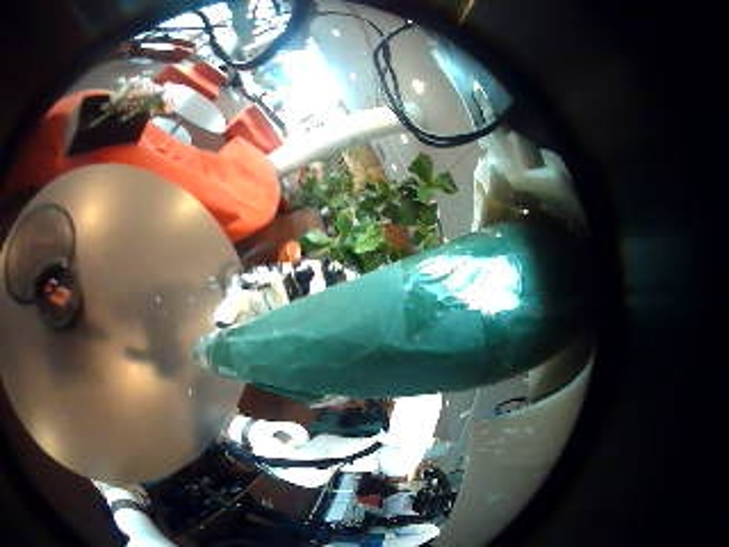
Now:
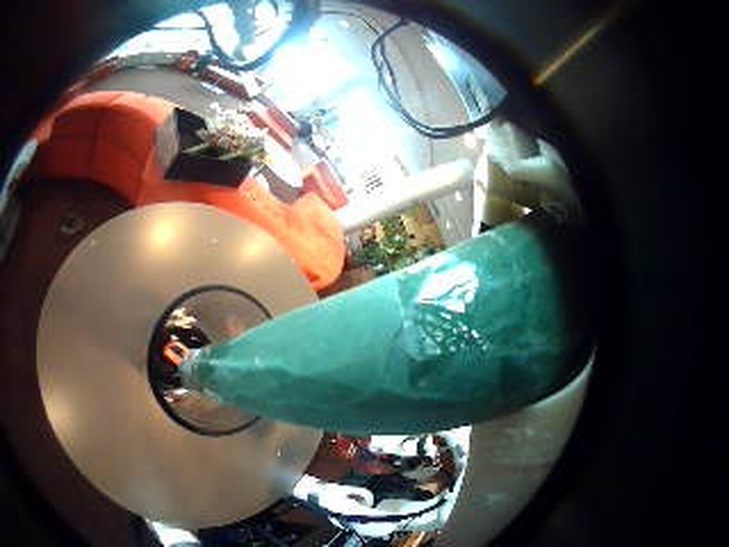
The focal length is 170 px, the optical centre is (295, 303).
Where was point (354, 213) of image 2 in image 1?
[289, 154]
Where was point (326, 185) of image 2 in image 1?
[257, 129]
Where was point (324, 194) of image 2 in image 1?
[255, 138]
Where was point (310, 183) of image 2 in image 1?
[239, 128]
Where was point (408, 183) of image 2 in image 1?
[350, 122]
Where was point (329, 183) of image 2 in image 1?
[260, 126]
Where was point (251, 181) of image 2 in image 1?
[164, 134]
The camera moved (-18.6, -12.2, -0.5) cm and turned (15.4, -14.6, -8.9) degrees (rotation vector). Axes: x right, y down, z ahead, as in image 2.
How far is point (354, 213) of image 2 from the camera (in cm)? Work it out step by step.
Same point in image 1: (289, 154)
Lens distortion: too large to triangulate
Depth by eye ~ 279.3 cm
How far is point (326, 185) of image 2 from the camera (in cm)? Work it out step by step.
Same point in image 1: (257, 129)
Lens distortion: too large to triangulate
Depth by eye ~ 293.9 cm
